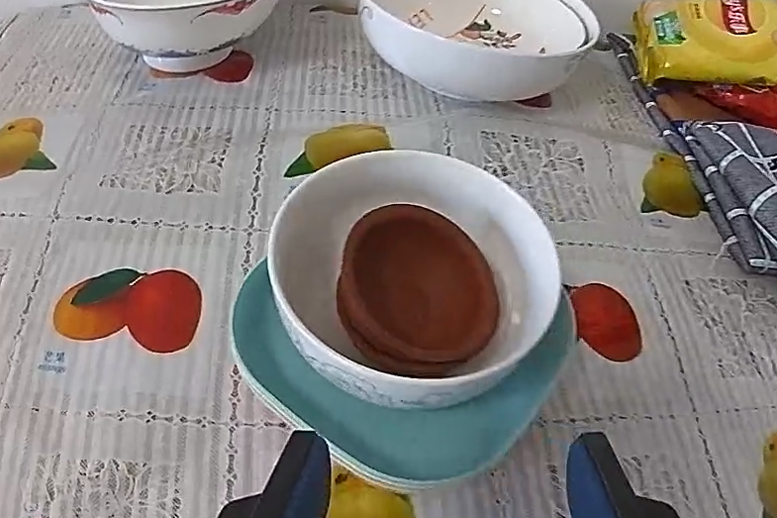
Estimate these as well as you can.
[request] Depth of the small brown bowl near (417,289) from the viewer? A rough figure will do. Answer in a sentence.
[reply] It's about 255 millimeters away.
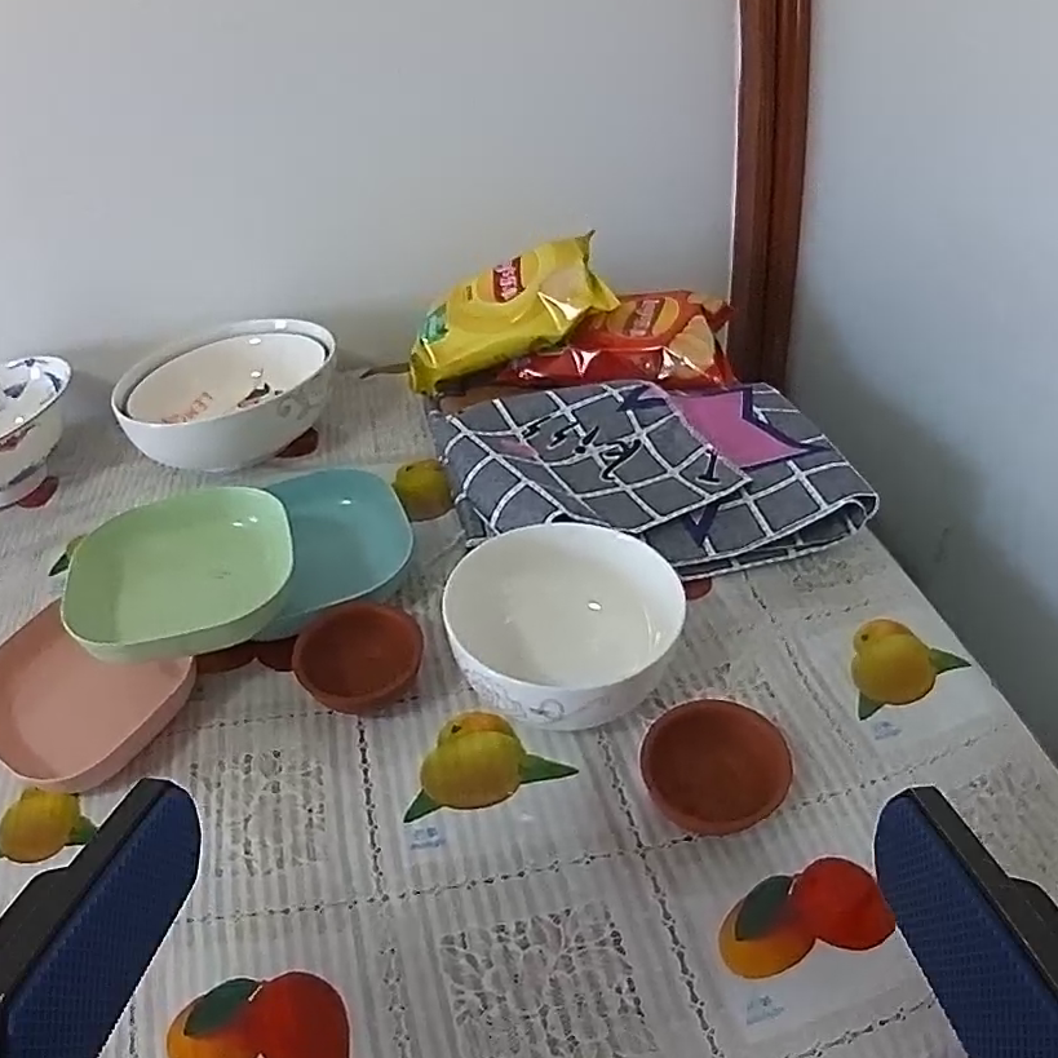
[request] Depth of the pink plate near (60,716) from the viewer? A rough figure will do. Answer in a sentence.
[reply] It's about 406 millimeters away.
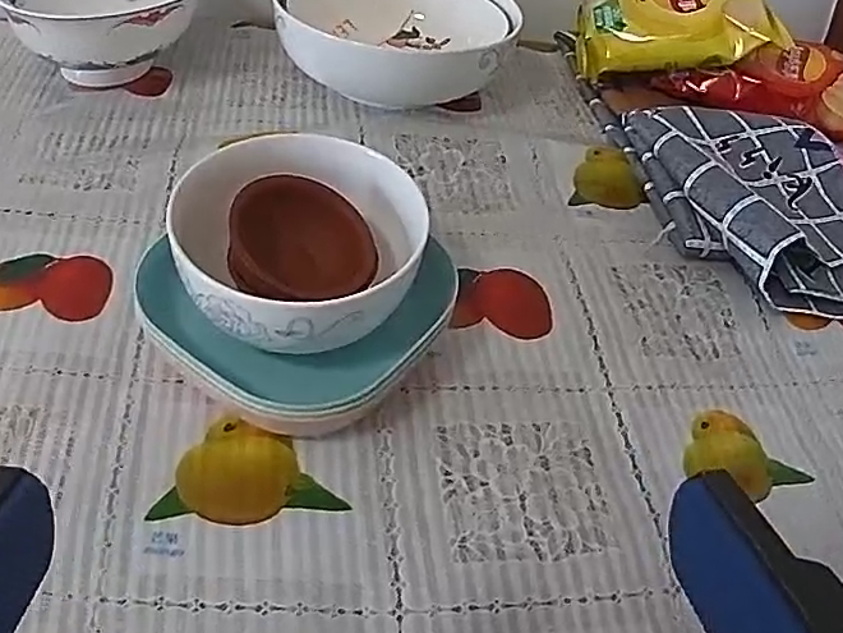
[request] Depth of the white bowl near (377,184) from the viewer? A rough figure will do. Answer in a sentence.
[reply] It's about 397 millimeters away.
